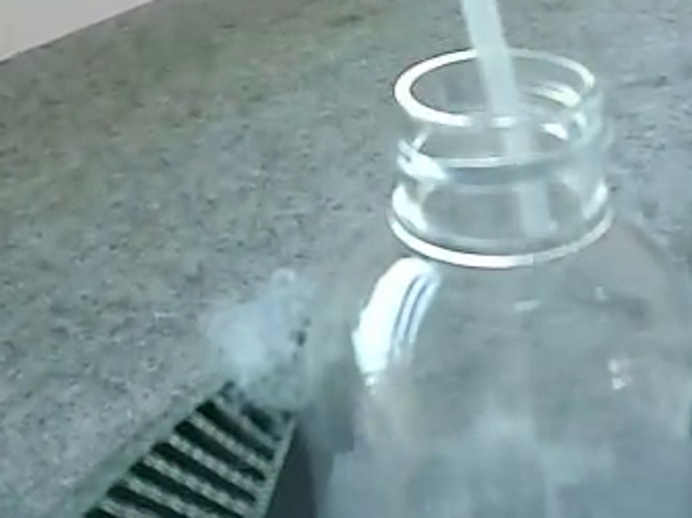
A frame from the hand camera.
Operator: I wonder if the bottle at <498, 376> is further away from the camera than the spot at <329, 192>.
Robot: No.
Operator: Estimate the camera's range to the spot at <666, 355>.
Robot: Somewhere near 0.105 meters.
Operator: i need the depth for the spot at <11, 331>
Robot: Maybe 0.336 meters.
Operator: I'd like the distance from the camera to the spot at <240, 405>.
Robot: Close to 0.114 meters.
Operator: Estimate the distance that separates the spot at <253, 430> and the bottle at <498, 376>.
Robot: About 0.029 meters apart.
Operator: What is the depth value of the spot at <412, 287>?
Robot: 0.108 meters from the camera.
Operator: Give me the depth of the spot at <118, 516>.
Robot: About 0.096 meters from the camera.
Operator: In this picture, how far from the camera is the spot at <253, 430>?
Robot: Roughly 0.111 meters from the viewpoint.
